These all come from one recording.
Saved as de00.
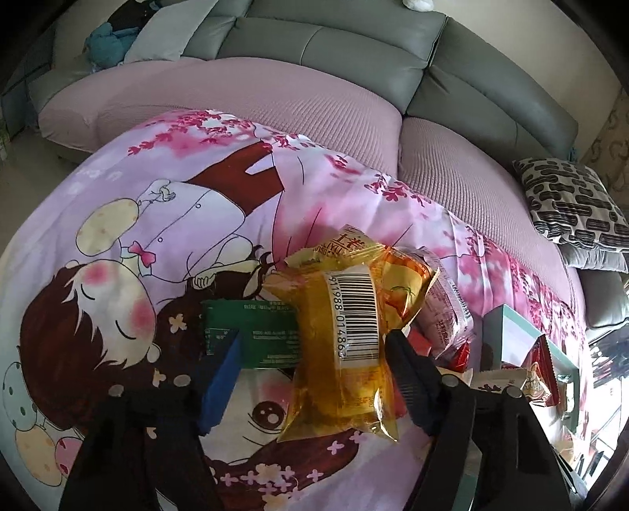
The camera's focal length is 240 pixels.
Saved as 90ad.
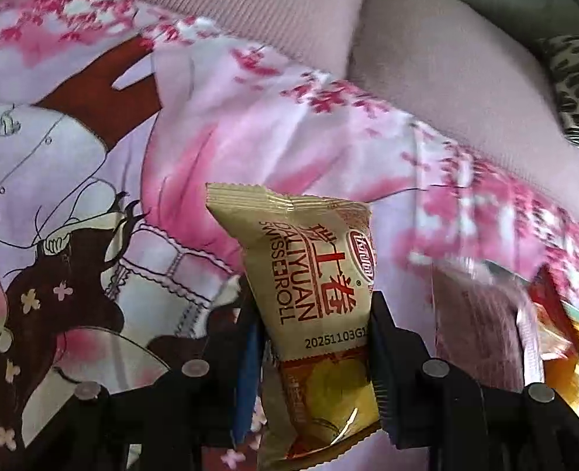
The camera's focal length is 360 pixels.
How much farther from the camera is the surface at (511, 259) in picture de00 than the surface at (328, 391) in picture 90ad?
0.19 meters
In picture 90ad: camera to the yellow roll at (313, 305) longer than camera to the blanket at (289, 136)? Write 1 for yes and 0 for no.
0
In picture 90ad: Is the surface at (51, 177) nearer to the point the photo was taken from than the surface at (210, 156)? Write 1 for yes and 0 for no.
1
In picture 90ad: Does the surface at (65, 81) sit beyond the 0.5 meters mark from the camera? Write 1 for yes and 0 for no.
0
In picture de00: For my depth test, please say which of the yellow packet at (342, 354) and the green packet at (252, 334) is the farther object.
the green packet
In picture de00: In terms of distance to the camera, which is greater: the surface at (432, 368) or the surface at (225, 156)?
the surface at (225, 156)
